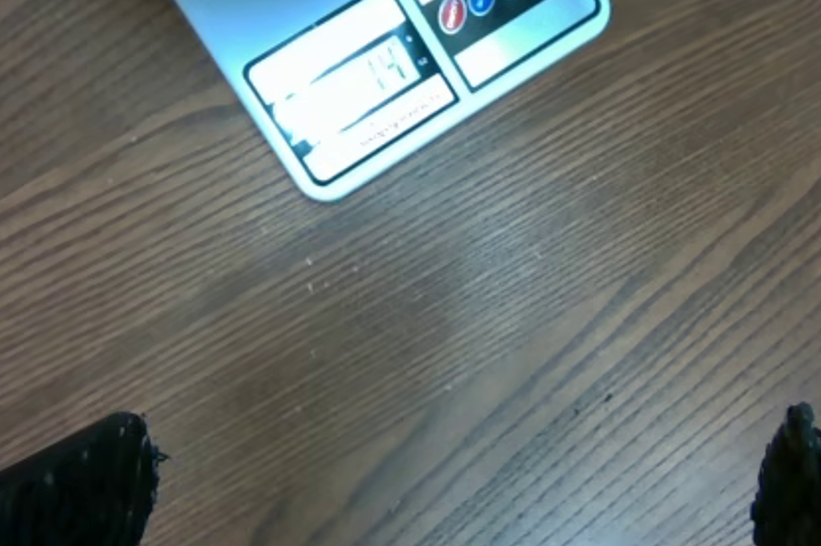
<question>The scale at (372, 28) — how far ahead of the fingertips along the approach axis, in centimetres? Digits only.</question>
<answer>19.5</answer>
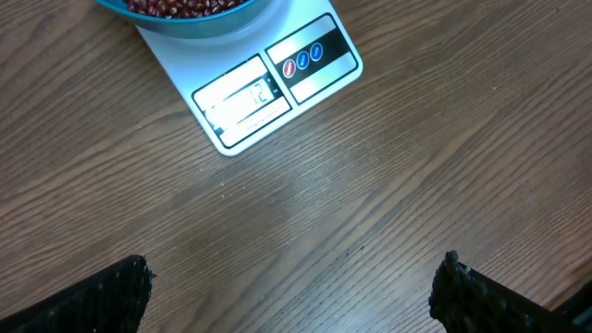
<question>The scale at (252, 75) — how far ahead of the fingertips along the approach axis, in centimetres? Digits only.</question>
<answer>19.5</answer>
